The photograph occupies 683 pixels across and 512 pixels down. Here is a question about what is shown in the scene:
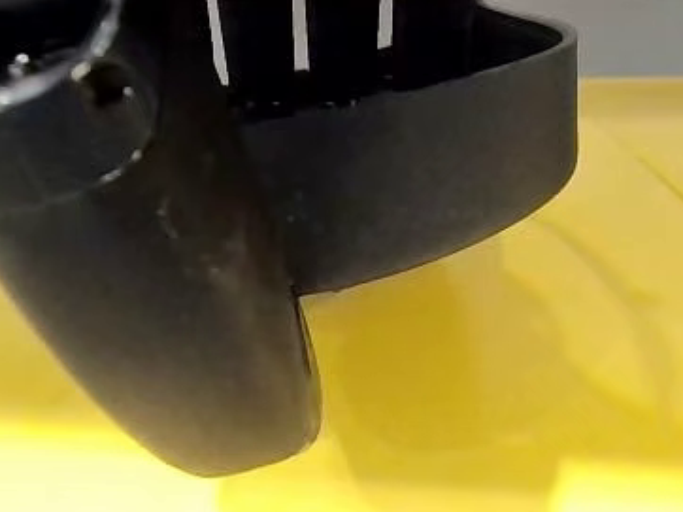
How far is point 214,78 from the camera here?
0.059 metres

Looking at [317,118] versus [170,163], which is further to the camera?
[317,118]

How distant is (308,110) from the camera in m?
0.074

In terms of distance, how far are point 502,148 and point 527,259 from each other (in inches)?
5.66

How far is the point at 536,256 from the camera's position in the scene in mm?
224

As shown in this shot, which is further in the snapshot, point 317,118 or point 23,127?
point 317,118

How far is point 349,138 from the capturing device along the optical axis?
0.076m

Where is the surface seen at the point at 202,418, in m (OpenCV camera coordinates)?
(-0.016, 0.019, 0.067)

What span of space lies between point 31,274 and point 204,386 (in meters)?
0.022

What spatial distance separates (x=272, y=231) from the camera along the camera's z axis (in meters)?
0.069

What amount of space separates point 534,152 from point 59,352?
0.243 feet

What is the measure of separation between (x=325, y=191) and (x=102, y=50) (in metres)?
0.039

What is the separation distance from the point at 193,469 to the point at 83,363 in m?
0.024

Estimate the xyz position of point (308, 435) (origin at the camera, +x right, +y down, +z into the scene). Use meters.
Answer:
(-0.005, 0.025, 0.083)

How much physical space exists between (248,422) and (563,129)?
69 mm

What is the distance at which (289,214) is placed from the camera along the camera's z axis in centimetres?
7.7

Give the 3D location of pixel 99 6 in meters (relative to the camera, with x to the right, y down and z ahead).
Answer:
(-0.022, -0.022, 0.047)

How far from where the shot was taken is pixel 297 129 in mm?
74

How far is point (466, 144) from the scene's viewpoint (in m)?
0.083

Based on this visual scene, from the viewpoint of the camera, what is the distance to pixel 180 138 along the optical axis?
0.051 meters
